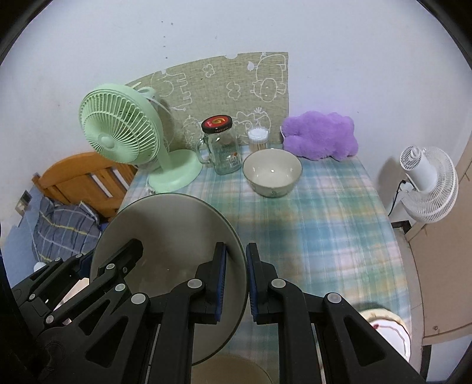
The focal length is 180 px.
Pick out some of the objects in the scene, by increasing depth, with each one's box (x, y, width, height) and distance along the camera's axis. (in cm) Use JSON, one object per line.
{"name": "beige round bowl", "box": [90, 193, 158, 170], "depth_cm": 14.7}
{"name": "green desk fan", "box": [79, 84, 123, 109], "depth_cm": 25.5}
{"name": "glass mug jar", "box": [196, 115, 46, 60], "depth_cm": 39.1}
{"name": "beige round bowl", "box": [243, 148, 59, 49], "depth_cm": 41.6}
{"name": "purple fluffy cushion", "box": [282, 111, 76, 50], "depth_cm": 42.6}
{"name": "toothpick container", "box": [248, 127, 21, 26], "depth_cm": 44.5}

